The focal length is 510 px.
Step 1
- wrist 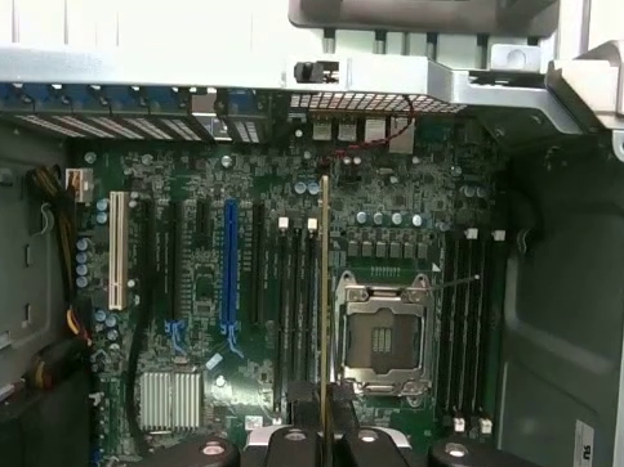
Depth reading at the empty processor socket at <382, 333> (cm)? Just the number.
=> 38.4
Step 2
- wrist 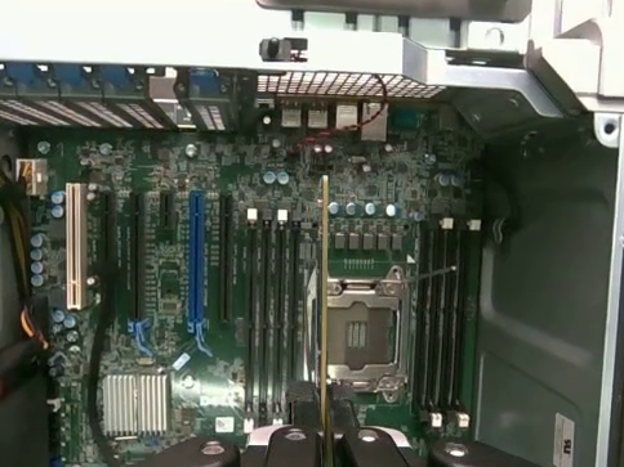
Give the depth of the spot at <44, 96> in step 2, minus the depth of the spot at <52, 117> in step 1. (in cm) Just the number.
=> -3.9
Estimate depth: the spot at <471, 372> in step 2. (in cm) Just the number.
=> 38.4
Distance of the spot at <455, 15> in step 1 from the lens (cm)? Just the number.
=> 39.3
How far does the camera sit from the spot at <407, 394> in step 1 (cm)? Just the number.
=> 38.6
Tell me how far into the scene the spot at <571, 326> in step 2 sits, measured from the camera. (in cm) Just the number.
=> 27.3
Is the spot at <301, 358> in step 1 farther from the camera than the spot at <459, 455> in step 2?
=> Yes
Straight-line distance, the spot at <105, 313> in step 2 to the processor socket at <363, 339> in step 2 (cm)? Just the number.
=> 18.4
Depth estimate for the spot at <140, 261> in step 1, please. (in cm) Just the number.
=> 37.0
